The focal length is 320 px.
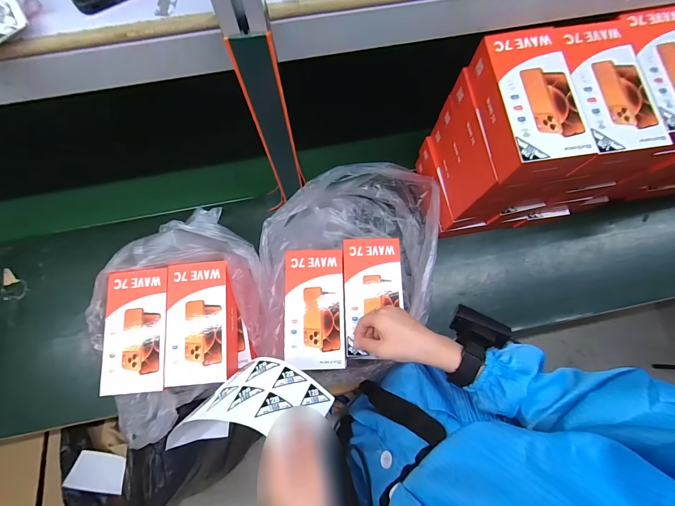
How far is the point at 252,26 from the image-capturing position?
28.7 cm

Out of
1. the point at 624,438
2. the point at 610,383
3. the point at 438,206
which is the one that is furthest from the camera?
the point at 438,206

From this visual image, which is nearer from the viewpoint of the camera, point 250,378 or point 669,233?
point 250,378

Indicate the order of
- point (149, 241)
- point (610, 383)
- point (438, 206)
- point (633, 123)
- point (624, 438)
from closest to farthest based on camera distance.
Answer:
point (624, 438)
point (610, 383)
point (633, 123)
point (149, 241)
point (438, 206)

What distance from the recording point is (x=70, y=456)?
87.4 centimetres

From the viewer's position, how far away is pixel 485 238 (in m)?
0.713

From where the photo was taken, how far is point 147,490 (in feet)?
2.155

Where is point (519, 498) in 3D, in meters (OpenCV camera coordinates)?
(0.131, 0.176, 0.228)

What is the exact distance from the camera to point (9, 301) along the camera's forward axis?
0.657m

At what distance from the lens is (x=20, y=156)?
0.737m

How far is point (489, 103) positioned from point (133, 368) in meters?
0.622

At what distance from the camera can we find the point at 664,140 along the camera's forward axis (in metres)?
0.384

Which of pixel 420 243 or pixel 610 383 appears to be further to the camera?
pixel 420 243

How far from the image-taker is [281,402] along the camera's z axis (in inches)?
13.93

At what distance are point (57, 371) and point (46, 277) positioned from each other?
0.661 feet

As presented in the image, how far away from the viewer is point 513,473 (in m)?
0.241

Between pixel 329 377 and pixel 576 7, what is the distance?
664mm

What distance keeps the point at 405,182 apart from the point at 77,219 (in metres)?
0.869

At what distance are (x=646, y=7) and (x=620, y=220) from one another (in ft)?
1.565

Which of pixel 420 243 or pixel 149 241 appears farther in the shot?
pixel 420 243

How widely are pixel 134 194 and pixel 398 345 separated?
81.3 centimetres

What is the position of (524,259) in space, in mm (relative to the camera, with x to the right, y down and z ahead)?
(406, 15, 691)

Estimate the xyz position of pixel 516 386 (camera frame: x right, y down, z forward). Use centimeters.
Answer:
(19.6, 14.6, 34.7)
